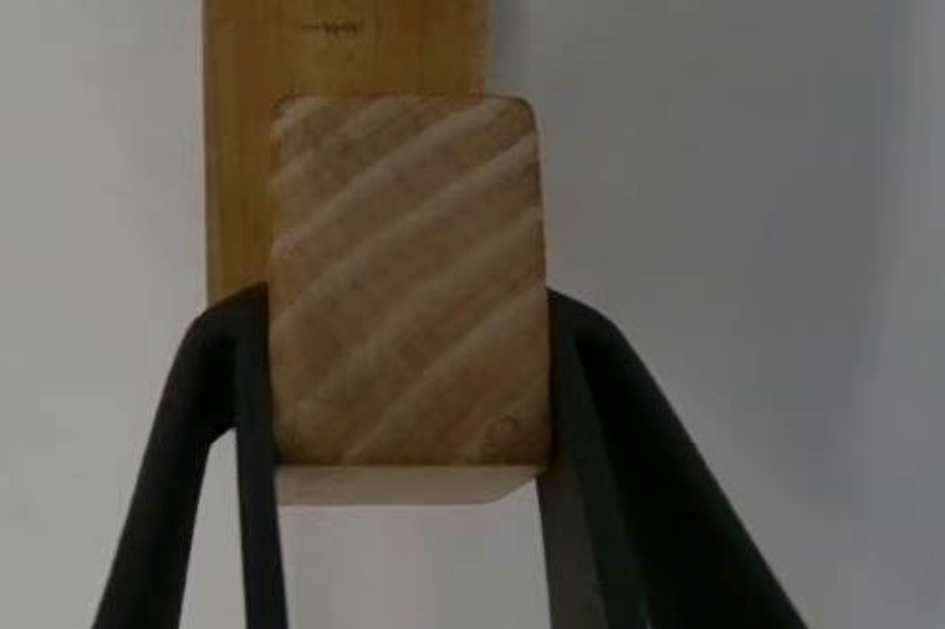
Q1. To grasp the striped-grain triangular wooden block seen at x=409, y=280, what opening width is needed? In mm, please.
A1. Looks like 24mm.

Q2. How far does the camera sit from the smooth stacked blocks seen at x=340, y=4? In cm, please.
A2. Close to 12.7cm.

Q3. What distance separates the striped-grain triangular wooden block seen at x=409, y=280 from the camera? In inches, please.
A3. I'd say 4.3in.

